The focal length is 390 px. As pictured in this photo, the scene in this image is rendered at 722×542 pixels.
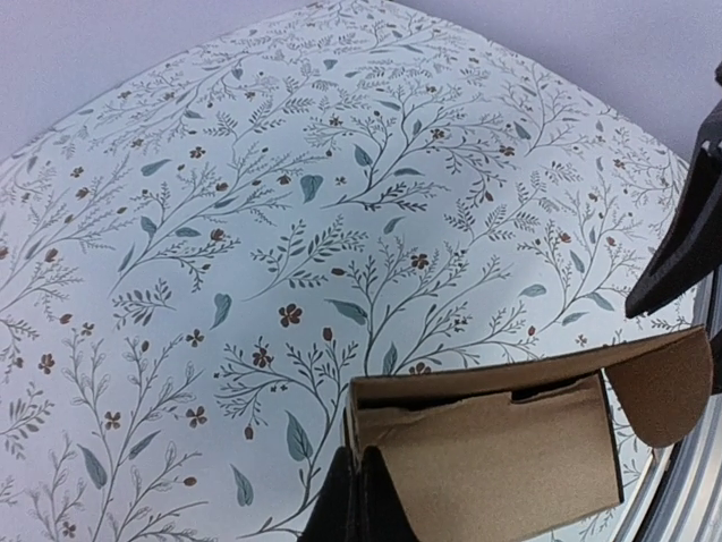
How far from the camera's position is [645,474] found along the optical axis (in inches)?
8.71

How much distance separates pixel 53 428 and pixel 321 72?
45.8 cm

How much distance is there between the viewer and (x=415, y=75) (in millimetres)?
441

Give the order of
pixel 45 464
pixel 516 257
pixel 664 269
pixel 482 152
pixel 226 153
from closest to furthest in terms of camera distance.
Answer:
pixel 664 269 → pixel 45 464 → pixel 516 257 → pixel 226 153 → pixel 482 152

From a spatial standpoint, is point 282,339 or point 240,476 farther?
point 282,339

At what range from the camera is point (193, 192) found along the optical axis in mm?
314

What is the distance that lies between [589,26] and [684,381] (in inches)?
23.39

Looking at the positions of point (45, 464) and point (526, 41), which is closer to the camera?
point (45, 464)

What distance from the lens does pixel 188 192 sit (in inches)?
12.35

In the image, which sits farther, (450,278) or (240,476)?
(450,278)

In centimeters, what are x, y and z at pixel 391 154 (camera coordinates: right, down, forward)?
(2.9, -10.9, 35.2)

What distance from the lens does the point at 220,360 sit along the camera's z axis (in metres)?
0.239

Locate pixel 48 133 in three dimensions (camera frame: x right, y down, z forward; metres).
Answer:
(-0.401, -0.175, 0.361)

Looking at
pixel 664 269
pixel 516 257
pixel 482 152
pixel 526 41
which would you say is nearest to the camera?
pixel 664 269

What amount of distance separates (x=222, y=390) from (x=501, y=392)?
0.172 metres

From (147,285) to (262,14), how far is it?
1.616 feet

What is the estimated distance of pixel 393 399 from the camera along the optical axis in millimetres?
123

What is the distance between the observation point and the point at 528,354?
0.254 metres

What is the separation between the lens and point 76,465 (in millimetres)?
187

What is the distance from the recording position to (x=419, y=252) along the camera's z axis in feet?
0.966

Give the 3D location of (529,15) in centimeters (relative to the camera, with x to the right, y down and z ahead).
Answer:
(28.1, -42.2, 50.2)

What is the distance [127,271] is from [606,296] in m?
0.395

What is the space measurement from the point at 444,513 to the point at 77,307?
0.290 metres
